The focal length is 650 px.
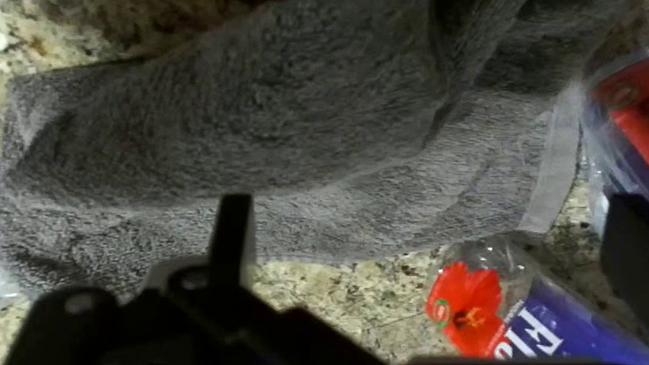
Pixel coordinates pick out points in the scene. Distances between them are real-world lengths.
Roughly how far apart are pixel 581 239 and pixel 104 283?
28.3 centimetres

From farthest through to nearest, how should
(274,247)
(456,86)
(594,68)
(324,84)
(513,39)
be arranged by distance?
(274,247) → (594,68) → (513,39) → (456,86) → (324,84)

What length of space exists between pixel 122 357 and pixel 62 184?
0.14 meters

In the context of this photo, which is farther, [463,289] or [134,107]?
[463,289]

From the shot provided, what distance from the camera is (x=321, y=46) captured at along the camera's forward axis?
0.612 feet

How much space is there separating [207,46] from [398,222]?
175mm

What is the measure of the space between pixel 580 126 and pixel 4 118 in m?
0.29

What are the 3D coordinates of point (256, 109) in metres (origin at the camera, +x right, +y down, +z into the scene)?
(-0.021, -0.022, 0.195)

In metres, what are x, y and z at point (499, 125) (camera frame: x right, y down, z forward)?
(0.084, -0.028, 0.311)

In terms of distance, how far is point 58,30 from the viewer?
0.29 meters

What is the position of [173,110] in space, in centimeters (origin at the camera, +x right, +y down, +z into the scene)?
(-5.0, -2.4, 21.2)

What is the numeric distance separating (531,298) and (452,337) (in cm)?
5.1

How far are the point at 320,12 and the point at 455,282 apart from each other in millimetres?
225

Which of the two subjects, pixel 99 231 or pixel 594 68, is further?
pixel 99 231

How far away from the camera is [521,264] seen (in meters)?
0.37

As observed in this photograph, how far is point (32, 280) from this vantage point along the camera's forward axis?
0.34 m

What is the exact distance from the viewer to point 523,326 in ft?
1.07

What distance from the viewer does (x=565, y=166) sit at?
352mm

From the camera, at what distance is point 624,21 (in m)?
0.31

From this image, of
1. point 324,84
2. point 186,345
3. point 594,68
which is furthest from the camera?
point 594,68

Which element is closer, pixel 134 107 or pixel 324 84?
pixel 324 84

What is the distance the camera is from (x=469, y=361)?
3.95 inches

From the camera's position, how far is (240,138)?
0.20 m
